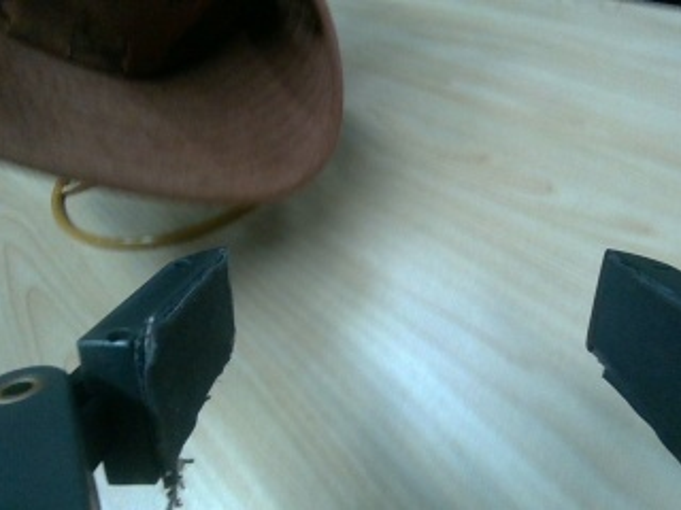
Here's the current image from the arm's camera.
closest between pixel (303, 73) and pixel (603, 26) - pixel (303, 73)
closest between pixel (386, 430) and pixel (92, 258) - pixel (386, 430)
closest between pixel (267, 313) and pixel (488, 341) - pixel (488, 341)
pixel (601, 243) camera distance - 20.5 cm
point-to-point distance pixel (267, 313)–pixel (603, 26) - 34.8 cm
